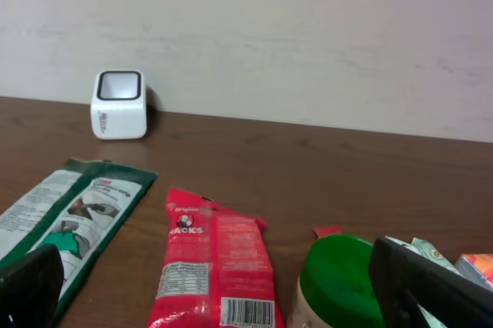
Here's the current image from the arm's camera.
Looking down the gripper's axis, the fingertips are behind the packet at column 216, row 282 by 109 mm.
In the gripper's frame, the packet at column 216, row 282 sits relative to its pointing line, up or down, at 121 mm down.
The sideways correction needed to align the end effector with the packet at column 216, row 282 is 4 mm right.
